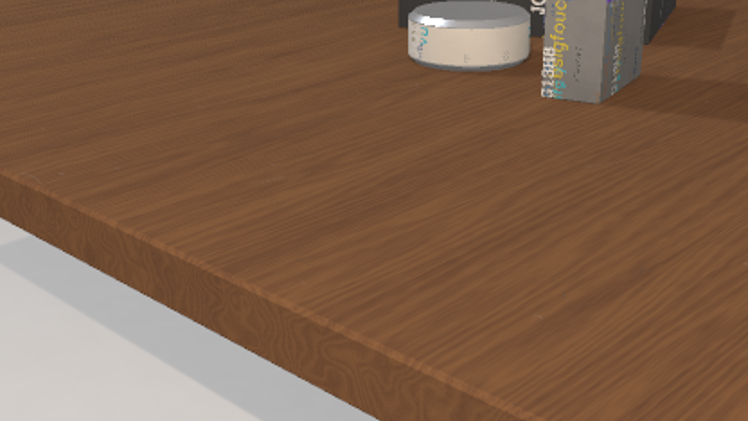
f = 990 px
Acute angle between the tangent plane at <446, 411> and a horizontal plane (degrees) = 90°
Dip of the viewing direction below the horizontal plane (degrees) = 22°
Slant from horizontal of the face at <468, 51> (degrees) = 90°
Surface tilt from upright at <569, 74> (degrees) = 0°
